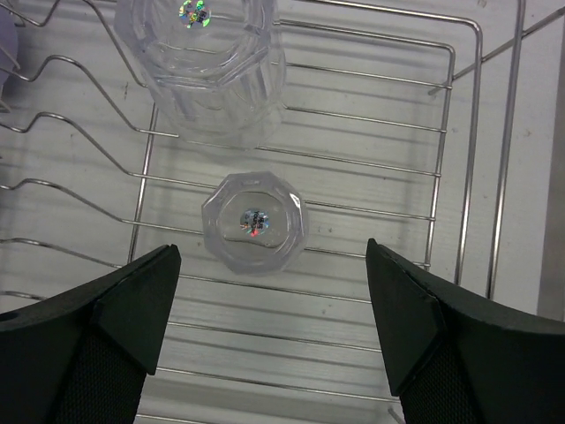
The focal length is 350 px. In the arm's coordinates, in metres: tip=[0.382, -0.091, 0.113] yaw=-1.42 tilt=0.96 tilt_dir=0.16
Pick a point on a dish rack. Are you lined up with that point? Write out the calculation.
Dish rack: at (346, 218)
Spot straight below the gripper: (269, 271)
Gap right in the picture ≈ 0.051 m
Gap up in the picture ≈ 0.034 m
Picture right, in the arm's axes = (cos(yaw), sin(yaw)) = (cos(-1.42), sin(-1.42)) = (0.150, -0.989)
Picture up, in the arm's axes = (-sin(yaw), cos(yaw)) = (0.989, 0.150)
Move = gap right × picture right + gap up × picture up = 0.051 × (0.150, -0.989) + 0.034 × (0.989, 0.150) = (0.041, -0.045) m
New position = tip + move = (0.382, -0.091) + (0.041, -0.045) = (0.423, -0.136) m
Length of the move = √(0.041² + (-0.045)²) = 0.061 m
Lined up (within 0.02 m)? 0.061 ≥ 0.02, so no
